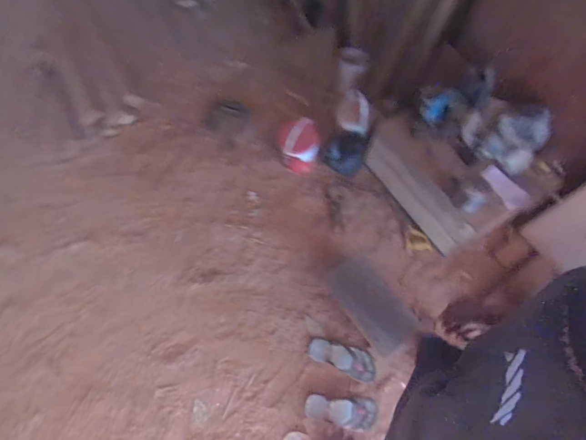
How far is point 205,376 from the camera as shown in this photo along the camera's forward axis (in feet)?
3.913

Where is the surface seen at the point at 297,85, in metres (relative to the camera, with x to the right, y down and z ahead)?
(0.024, -0.679, 1.616)

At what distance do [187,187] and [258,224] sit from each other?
0.394 m

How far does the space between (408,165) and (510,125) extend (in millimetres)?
400

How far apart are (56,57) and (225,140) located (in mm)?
810

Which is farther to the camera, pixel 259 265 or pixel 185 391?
pixel 259 265

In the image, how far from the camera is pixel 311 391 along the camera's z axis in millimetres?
1175

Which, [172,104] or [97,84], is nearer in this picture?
[97,84]

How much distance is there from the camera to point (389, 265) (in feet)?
4.624

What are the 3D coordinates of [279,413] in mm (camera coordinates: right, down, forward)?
(-48, 693, 1148)

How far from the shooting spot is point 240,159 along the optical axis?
61.25 inches

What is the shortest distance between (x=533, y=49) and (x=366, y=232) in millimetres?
891

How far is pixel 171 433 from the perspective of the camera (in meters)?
1.119

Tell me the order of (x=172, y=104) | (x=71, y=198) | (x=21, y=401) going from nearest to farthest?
1. (x=21, y=401)
2. (x=71, y=198)
3. (x=172, y=104)

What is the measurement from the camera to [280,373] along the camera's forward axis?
47.25 inches

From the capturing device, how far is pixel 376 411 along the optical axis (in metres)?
1.131

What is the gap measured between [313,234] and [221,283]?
1.495 ft

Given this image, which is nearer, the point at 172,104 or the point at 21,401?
the point at 21,401

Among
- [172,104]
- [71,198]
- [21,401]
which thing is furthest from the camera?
[172,104]

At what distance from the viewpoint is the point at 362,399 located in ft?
3.779

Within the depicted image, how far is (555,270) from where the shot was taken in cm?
128.1

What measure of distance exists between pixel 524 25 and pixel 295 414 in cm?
153.3

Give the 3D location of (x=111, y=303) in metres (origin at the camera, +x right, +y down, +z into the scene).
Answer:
(-0.717, 0.329, 1.262)
